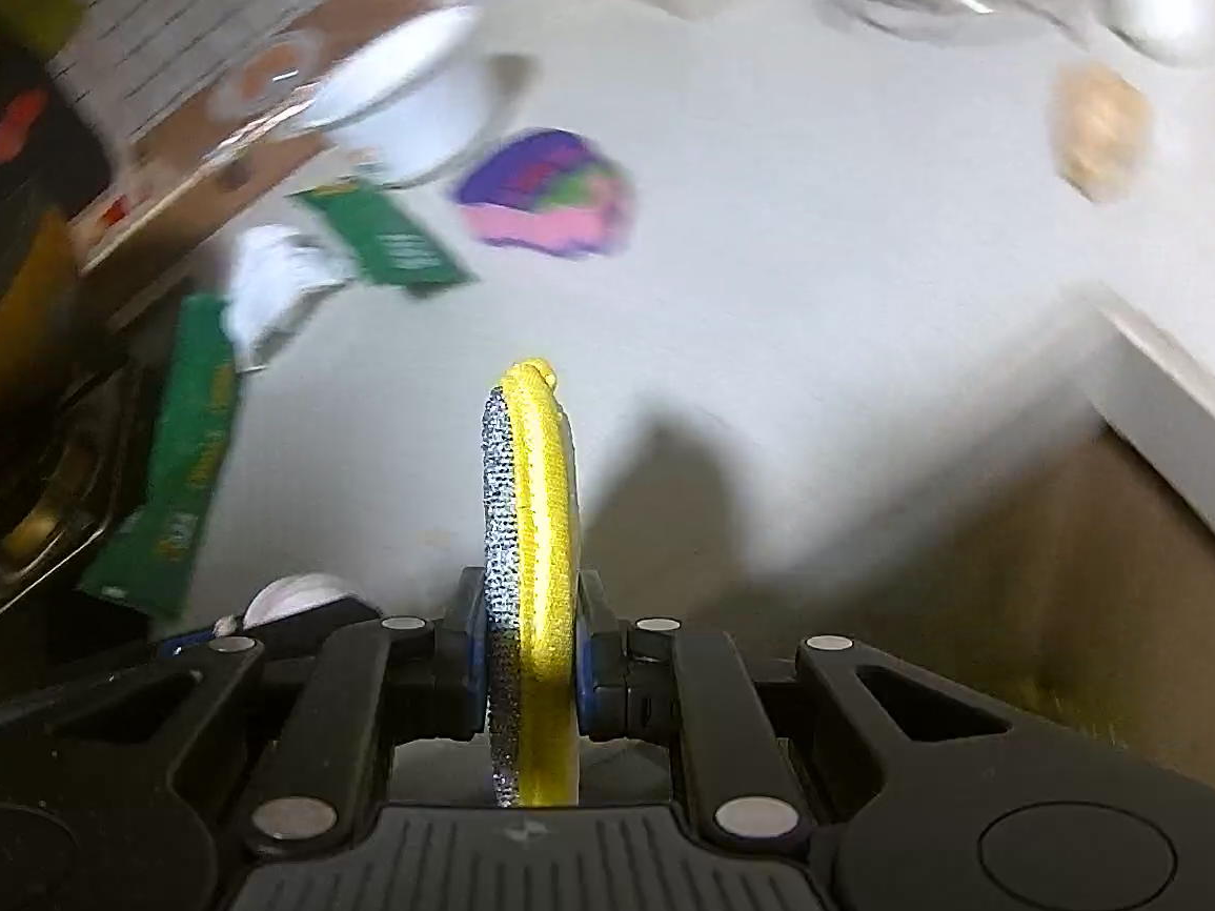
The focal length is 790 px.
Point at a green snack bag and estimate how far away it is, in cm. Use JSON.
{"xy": [391, 250], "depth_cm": 43.6}
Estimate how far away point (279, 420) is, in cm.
42.0
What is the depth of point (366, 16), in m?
0.636
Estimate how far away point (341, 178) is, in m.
0.621
